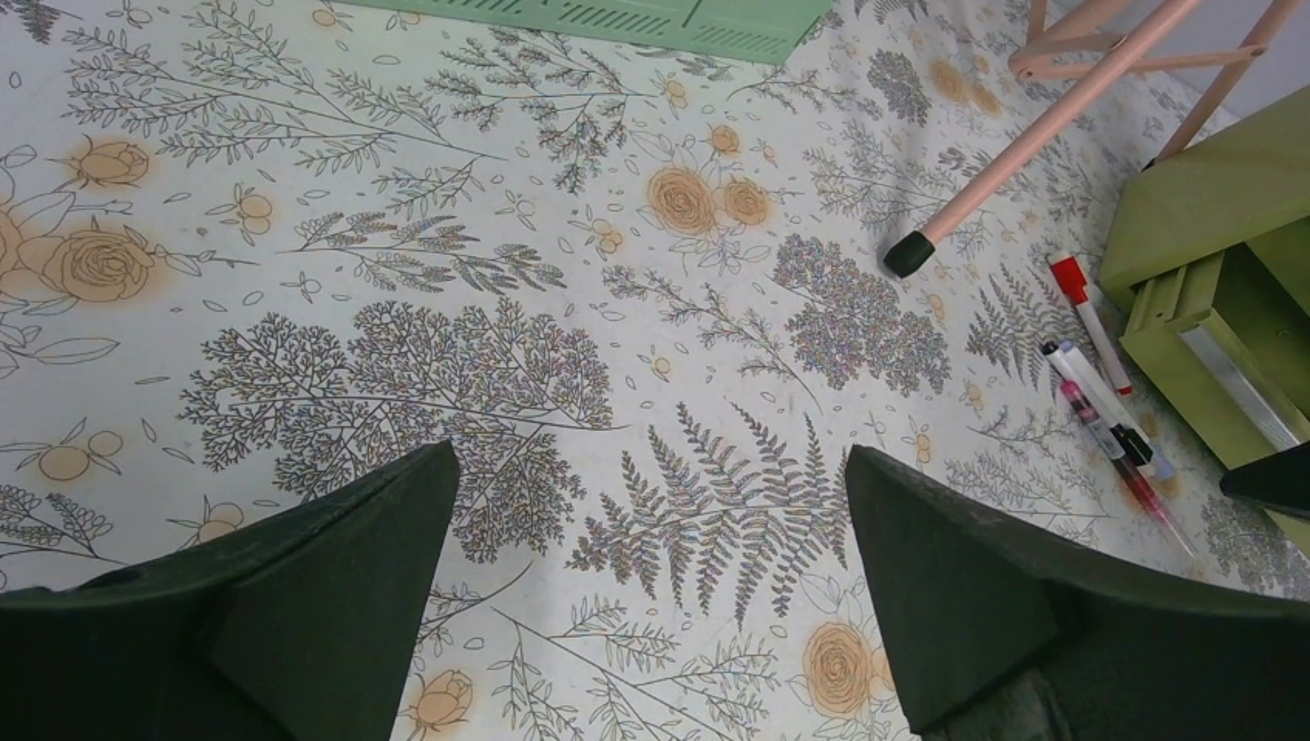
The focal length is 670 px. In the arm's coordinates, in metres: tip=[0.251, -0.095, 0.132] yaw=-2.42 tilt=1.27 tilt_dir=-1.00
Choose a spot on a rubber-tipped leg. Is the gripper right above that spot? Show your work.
Rubber-tipped leg: pixel (907, 255)
Going straight down, the gripper lands at: (507, 529)
Error right in the picture ≈ 0.215 m
Error up in the picture ≈ 0.169 m
Picture right, in the arm's axes = (cos(yaw), sin(yaw)) = (cos(-2.42), sin(-2.42)) = (-0.751, -0.661)
Picture up, in the arm's axes = (-sin(yaw), cos(yaw)) = (0.661, -0.751)
Move = error right · picture right + error up · picture up = 0.215 · (-0.751, -0.661) + 0.169 · (0.661, -0.751) = (-0.050, -0.269) m
Target = tip + move = (0.251, -0.095) + (-0.050, -0.269) = (0.201, -0.364) m
Length of the move = √((-0.050)² + (-0.269)²) = 0.274 m
Lined up (within 0.02 m)? 0.274 ≥ 0.02, so no
